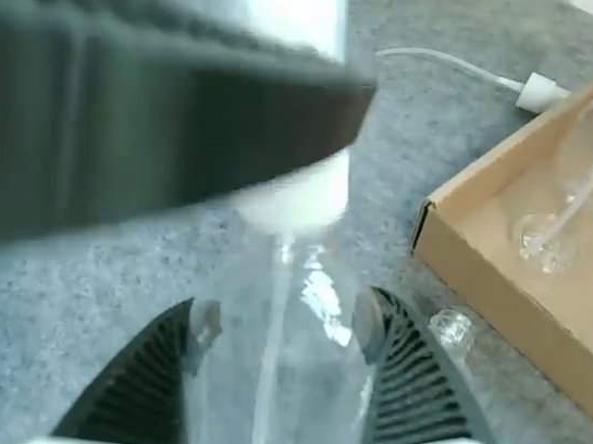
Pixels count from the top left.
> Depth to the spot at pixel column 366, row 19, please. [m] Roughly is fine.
That's 0.39m.
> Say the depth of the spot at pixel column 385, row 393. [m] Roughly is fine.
I'd estimate 0.09m.
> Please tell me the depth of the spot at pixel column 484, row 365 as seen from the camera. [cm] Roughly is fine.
Close to 22cm.
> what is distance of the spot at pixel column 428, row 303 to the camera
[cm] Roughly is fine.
Approximately 24cm.
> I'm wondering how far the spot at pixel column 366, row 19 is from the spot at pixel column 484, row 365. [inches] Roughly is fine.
Estimated: 11in.
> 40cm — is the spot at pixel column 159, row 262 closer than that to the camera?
Yes
